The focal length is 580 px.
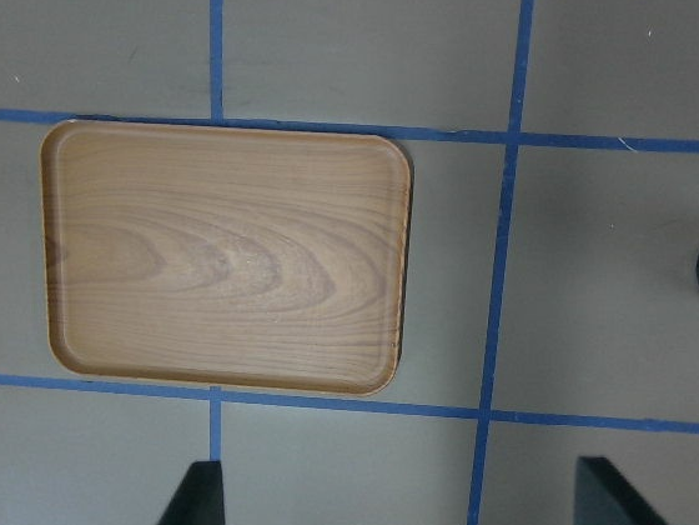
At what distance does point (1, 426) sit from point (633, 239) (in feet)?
1.936

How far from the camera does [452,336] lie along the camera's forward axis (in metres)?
0.501

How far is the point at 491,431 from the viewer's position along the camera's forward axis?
515 mm

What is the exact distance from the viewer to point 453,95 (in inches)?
18.23

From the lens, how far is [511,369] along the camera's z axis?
1.650ft

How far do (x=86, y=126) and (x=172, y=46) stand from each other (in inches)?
3.89

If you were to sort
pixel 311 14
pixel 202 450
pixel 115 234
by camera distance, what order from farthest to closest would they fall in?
pixel 202 450 → pixel 115 234 → pixel 311 14

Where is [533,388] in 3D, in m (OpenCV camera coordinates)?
(0.161, 0.110, 0.505)

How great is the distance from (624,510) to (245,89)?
16.72 inches

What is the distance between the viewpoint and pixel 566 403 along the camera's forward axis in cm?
50.6

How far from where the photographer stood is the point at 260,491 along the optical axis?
54.0cm

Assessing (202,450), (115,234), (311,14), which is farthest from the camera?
(202,450)

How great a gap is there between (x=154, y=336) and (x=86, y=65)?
9.23 inches

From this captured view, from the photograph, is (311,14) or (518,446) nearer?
(311,14)

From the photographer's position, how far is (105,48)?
0.471 meters

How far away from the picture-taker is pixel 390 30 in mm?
457

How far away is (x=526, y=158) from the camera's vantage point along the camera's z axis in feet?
1.539

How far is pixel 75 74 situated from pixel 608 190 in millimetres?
446

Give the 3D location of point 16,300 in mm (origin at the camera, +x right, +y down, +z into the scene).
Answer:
(-297, 34, 517)

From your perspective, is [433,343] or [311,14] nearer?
[311,14]

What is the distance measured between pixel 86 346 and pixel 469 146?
0.377 m

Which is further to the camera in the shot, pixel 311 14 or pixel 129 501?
pixel 129 501

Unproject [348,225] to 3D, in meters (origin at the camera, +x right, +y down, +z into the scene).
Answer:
(-0.001, -0.031, 0.485)
